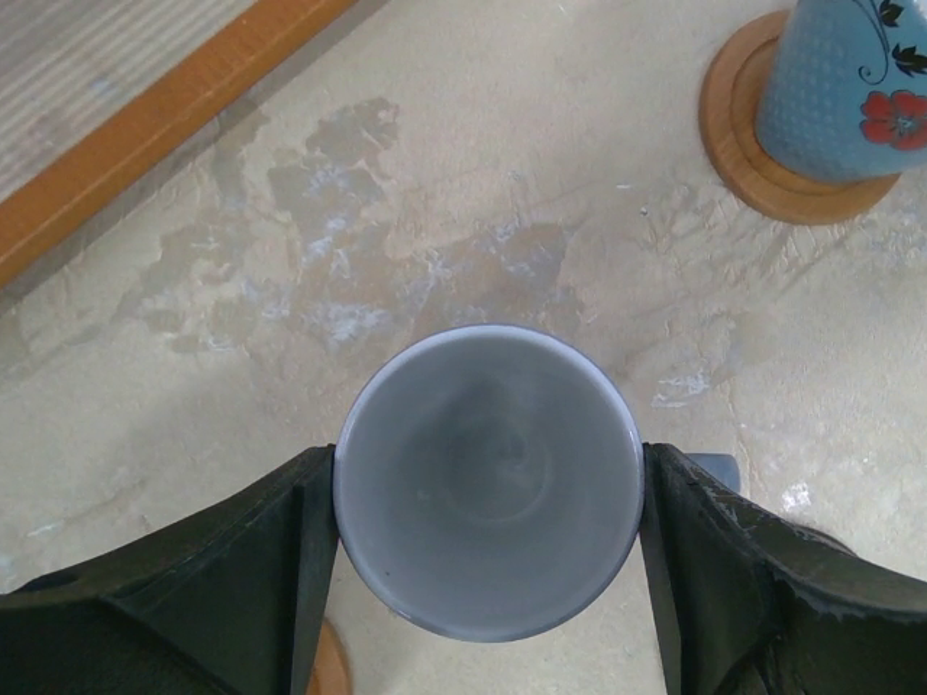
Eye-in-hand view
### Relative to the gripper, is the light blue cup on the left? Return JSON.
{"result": false}

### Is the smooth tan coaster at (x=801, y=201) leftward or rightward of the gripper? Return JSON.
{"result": "right"}

